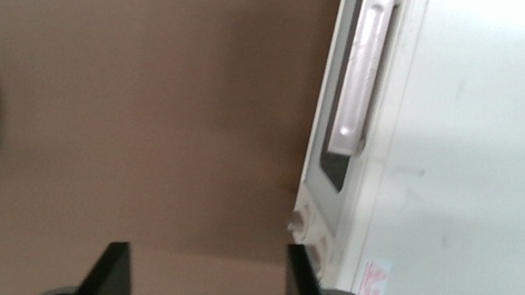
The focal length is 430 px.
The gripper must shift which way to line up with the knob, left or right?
Right.
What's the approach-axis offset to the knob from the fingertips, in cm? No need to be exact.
Approximately 28 centimeters.
